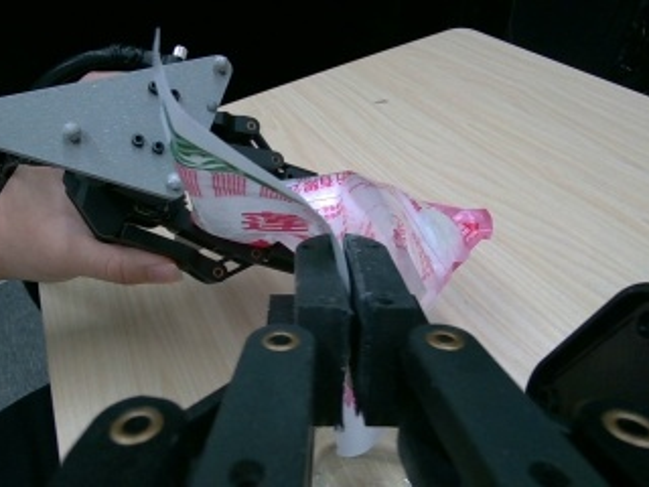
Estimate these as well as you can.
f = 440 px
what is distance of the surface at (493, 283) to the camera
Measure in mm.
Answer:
311 millimetres.
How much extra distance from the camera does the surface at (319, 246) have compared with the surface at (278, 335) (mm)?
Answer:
35 millimetres.
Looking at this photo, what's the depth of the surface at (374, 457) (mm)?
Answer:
234 millimetres.
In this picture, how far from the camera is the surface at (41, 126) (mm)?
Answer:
131 millimetres.
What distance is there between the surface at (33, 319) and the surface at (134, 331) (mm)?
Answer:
1028 millimetres.
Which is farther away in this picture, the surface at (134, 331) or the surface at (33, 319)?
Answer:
The surface at (33, 319).
